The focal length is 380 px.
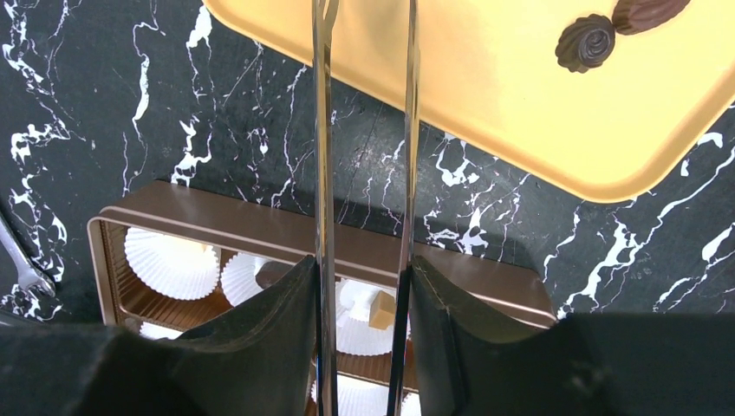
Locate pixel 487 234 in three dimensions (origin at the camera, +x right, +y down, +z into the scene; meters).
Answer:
(0.087, 0.016, 0.274)

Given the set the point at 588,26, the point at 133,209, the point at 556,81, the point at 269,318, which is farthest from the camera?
the point at 133,209

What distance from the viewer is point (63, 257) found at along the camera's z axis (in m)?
0.348

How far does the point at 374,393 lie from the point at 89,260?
28.6cm

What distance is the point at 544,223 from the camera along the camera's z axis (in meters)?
0.264

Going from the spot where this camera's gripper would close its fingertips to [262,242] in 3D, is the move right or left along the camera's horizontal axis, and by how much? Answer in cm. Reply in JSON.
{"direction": "left", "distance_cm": 6.8}

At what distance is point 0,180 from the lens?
1.042 ft

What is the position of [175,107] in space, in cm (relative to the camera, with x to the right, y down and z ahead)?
(-13.7, -7.4, 26.6)

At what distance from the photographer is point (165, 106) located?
0.874 feet

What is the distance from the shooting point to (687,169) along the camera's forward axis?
234 millimetres

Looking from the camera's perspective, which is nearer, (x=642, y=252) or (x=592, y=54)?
(x=592, y=54)

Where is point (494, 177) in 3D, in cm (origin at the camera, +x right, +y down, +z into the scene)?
(8.6, -2.3, 25.4)

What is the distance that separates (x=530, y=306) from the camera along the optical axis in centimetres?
24.1

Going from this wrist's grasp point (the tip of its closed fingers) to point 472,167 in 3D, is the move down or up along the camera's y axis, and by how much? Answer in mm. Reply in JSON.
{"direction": "up", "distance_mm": 49}

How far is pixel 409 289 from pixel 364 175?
15.2cm

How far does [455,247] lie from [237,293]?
0.173 metres

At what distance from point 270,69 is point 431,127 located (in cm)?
11.1

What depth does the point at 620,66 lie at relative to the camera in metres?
0.213

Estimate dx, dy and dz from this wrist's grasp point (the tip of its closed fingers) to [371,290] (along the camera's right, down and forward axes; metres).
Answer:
(0.004, 0.040, 0.132)

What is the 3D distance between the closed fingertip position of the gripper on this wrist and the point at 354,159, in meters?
0.127

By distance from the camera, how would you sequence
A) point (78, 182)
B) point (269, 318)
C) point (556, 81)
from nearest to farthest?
point (269, 318) → point (556, 81) → point (78, 182)

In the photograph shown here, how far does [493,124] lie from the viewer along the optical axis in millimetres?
236

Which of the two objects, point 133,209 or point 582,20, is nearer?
point 582,20

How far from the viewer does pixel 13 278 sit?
1.211 ft

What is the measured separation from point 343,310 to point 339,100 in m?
0.156

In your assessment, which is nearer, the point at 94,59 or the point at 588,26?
the point at 588,26

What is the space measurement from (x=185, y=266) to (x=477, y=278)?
219 mm
